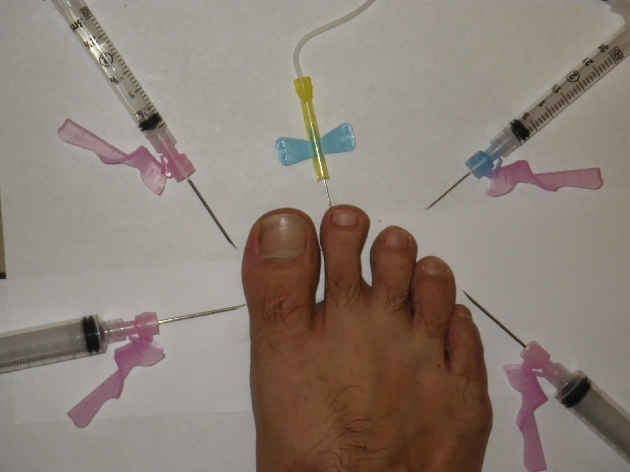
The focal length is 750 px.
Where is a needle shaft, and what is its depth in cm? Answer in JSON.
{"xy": [200, 314], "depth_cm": 31.0}
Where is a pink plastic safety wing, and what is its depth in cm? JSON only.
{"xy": [541, 181], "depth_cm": 31.3}
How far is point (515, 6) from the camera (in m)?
0.319
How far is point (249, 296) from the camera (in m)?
0.304
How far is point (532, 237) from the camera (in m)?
0.317
